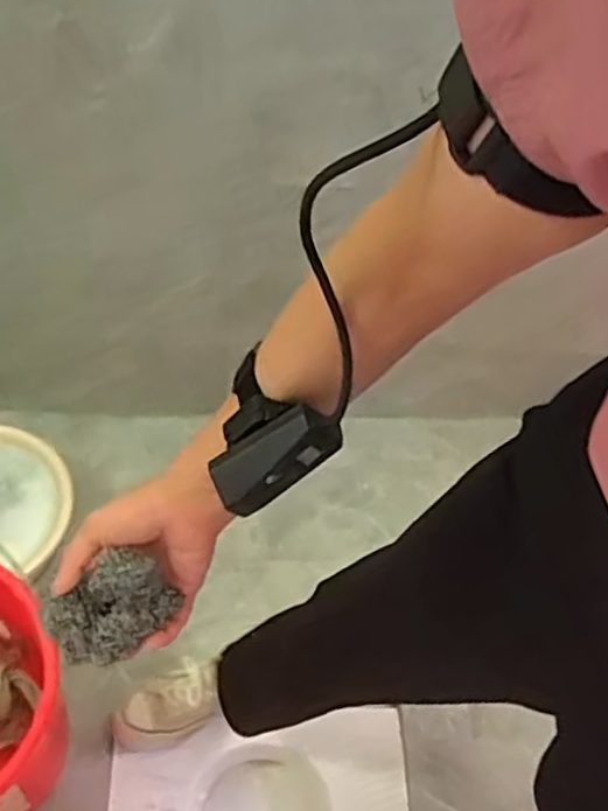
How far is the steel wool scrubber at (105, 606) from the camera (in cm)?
52.6
